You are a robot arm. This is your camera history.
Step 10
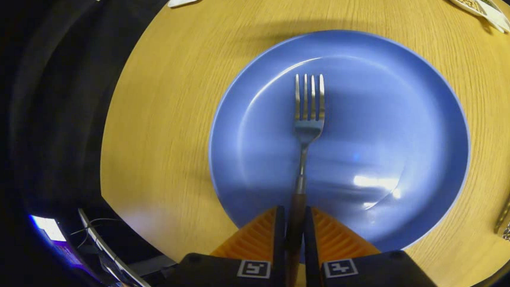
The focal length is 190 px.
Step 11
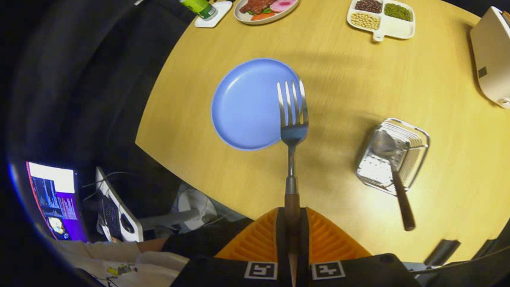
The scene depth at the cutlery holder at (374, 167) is 271 mm.
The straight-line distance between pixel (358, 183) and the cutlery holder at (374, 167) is 46 mm.
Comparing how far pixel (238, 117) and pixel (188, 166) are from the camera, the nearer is pixel (238, 117).
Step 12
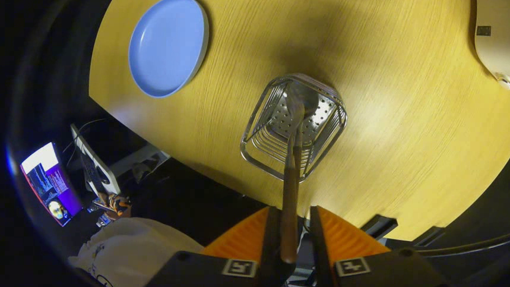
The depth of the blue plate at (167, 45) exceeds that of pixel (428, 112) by 103 mm.
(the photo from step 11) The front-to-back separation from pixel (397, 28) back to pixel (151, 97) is 335 mm.
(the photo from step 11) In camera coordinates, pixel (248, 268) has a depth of 66 mm.
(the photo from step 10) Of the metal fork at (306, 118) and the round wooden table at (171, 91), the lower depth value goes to the metal fork.
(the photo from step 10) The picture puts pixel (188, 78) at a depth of 224 mm.
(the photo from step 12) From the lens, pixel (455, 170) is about 184 mm away.
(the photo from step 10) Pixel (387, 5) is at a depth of 128 mm.
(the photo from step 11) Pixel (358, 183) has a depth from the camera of 295 mm.
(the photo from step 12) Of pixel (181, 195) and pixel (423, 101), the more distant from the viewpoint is pixel (181, 195).
